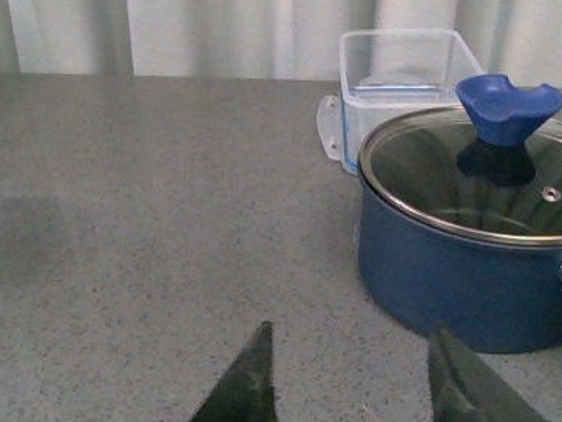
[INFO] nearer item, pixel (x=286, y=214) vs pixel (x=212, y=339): pixel (x=212, y=339)
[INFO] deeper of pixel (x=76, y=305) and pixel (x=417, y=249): pixel (x=76, y=305)
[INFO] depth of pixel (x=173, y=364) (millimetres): 359
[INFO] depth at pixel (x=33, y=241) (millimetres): 468
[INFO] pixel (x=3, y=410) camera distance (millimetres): 333
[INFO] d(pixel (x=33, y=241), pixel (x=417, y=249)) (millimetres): 293
